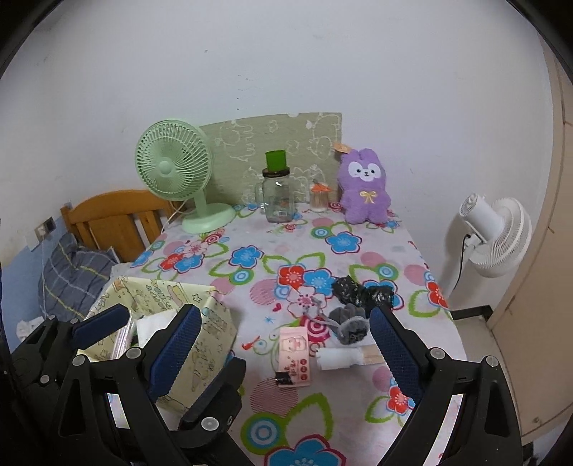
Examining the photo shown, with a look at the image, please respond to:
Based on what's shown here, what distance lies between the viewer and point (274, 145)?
618 mm

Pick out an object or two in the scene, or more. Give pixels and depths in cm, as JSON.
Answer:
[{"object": "purple plush rabbit", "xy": [363, 189], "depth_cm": 53.1}, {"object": "white roll", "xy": [338, 358], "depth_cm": 24.6}, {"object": "pink tissue pack", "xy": [294, 355], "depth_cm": 26.5}, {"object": "pale yellow fabric box", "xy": [211, 336], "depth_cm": 23.0}]

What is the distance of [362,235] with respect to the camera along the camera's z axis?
0.511 m

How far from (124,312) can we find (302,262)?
1.151ft

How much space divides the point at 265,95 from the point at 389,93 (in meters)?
0.363

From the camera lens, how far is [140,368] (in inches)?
2.39

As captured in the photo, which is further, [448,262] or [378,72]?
[448,262]

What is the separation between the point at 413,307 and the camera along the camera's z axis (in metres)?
0.314

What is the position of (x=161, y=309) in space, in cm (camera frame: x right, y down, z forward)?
(-19.2, 10.0, 29.7)

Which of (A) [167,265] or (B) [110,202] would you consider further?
(B) [110,202]

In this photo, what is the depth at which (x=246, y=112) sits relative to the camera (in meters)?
0.565

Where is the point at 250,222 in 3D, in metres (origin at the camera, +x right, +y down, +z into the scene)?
(-0.096, -0.065, 0.615)

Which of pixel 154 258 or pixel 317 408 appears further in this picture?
pixel 154 258

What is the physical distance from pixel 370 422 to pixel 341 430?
3.6 cm

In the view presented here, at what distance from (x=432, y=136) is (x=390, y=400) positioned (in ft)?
2.319

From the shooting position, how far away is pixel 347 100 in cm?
51.3

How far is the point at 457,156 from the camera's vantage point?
52.9 centimetres

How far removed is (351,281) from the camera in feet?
1.129
